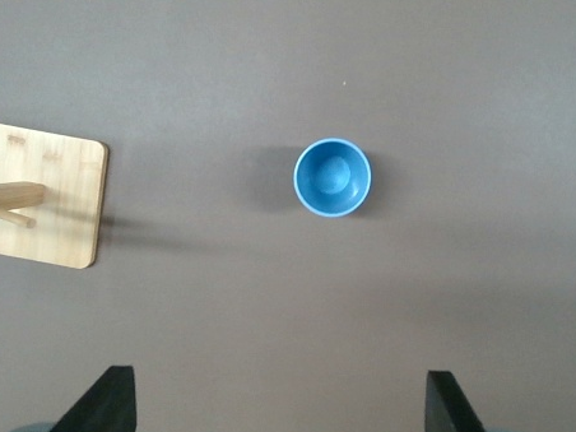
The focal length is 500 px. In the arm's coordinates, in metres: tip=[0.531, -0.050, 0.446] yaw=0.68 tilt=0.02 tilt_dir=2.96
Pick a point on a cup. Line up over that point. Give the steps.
Cup: at (331, 180)
Going straight down, the gripper lands at: (308, 234)
Gap right in the picture ≈ 0.029 m
Gap up in the picture ≈ 0.068 m
Picture right, in the arm's axes = (cos(yaw), sin(yaw)) = (cos(0.68), sin(0.68)) = (0.778, 0.629)
Picture up, in the arm's axes = (-sin(yaw), cos(yaw)) = (-0.629, 0.778)
Move = gap right · picture right + gap up · picture up = 0.029 · (0.778, 0.629) + 0.068 · (-0.629, 0.778) = (-0.020, 0.071) m
Target = tip + move = (0.531, -0.050) + (-0.020, 0.071) = (0.511, 0.021) m
Length of the move = √((-0.020)² + 0.071²) = 0.074 m
Lined up before the move (within 0.02 m)? 0.074 ≥ 0.02, so no
